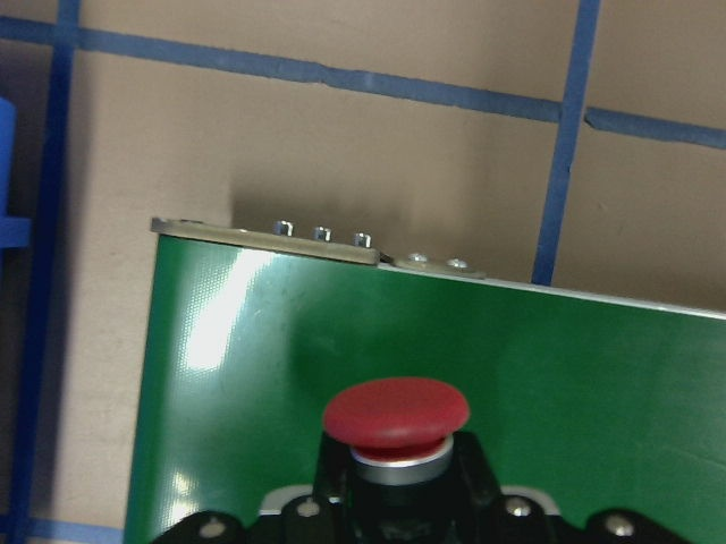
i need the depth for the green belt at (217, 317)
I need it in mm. The camera is 198 mm from the green belt at (217, 317).
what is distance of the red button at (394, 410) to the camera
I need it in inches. Depth: 5.6 in.
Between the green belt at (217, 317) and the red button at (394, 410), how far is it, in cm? Approximately 8.7 cm.
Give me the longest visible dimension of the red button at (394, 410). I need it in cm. It's about 4.0 cm long.
